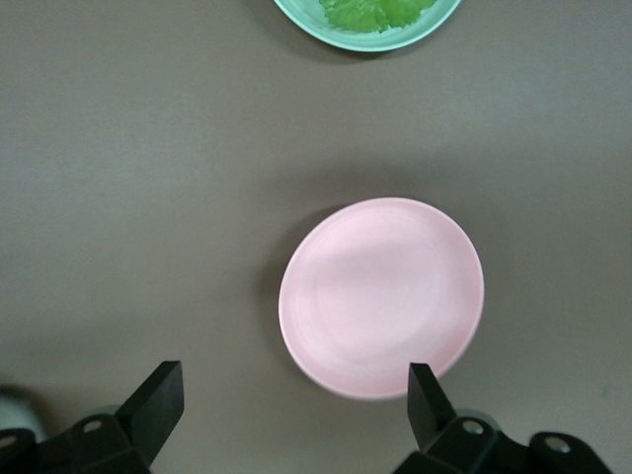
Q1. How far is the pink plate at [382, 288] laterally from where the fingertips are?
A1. 7.4 cm to the right.

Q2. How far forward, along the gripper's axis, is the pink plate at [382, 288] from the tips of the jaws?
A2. 22.3 cm.

